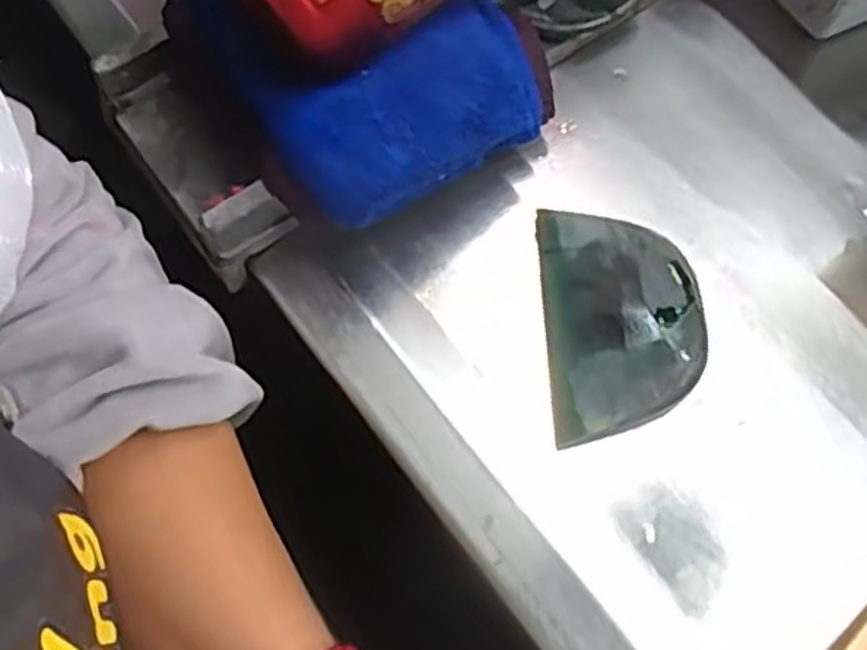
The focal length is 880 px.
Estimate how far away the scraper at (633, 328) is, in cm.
32.3
